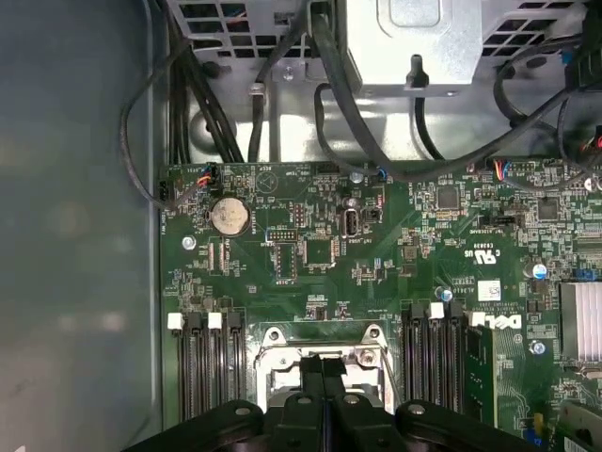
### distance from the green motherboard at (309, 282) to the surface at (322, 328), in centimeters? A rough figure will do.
3 centimeters

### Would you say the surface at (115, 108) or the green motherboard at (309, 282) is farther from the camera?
the green motherboard at (309, 282)

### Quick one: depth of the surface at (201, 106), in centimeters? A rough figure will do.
22 centimeters

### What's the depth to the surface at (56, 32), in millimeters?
122 millimeters

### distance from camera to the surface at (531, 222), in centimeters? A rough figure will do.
21 centimeters

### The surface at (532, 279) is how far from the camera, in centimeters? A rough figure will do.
21 centimeters

